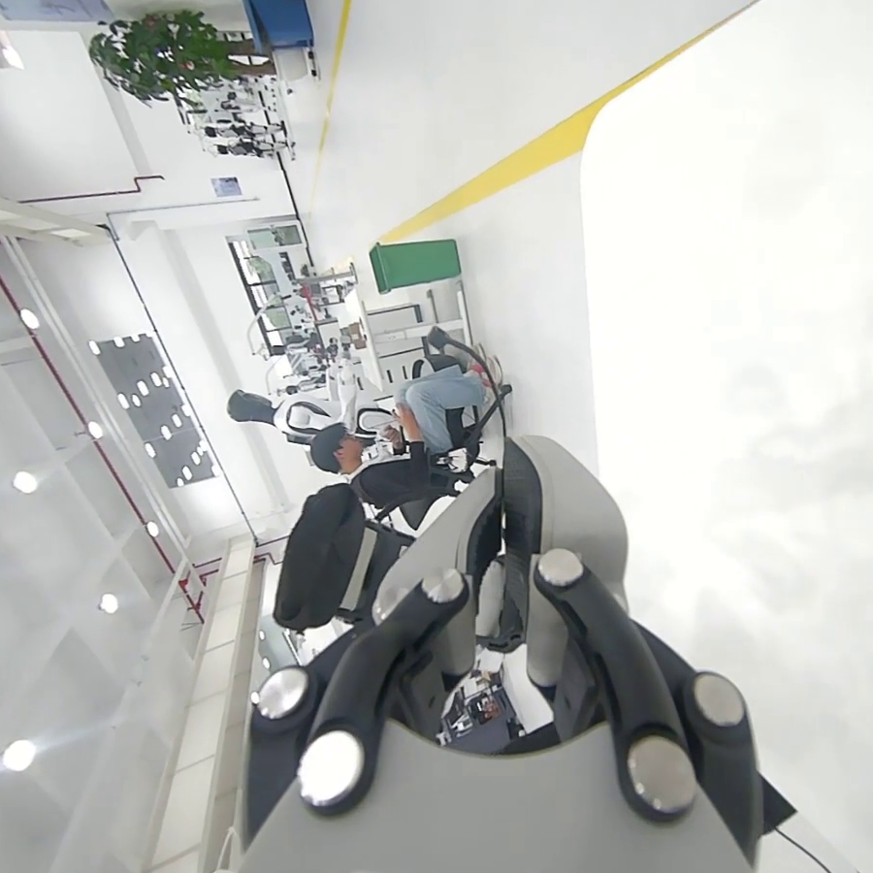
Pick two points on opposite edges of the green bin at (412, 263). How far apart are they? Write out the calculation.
True size ≈ 49.0 cm
Edge pixels: (373, 270), (457, 251)
Size in pixels = sqrt((457 - 373)^2 + (270 - 251)^2) = 86 px
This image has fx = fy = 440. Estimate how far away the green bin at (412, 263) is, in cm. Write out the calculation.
Distance from the camera = focal length * true size / size in pixels = 440 * 49.0 / 86 = 250.7 cm
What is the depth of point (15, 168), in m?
5.108
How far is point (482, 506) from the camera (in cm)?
11.2
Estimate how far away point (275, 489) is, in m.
6.931
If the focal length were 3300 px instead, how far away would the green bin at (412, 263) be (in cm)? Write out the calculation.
Distance from the camera = focal length * true size / size in pixels = 3300 * 49.0 / 86 = 1880.2 cm
